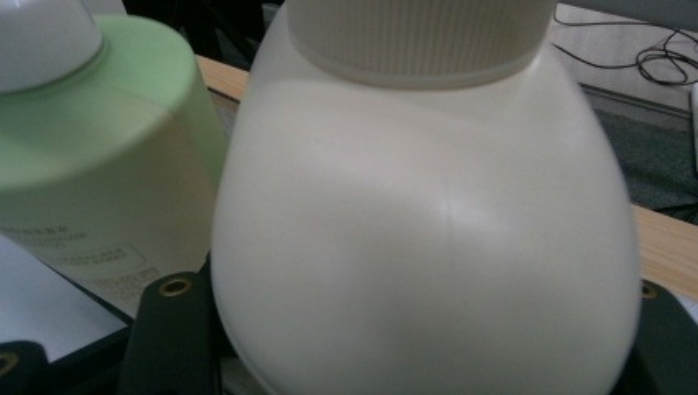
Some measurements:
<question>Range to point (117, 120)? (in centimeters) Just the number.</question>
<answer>9.3</answer>
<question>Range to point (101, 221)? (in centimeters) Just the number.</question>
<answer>10.0</answer>
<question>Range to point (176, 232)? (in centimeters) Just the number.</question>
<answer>12.0</answer>
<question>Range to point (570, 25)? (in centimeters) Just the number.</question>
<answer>162.9</answer>
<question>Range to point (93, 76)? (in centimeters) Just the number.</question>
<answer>9.8</answer>
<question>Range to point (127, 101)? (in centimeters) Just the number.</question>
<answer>9.6</answer>
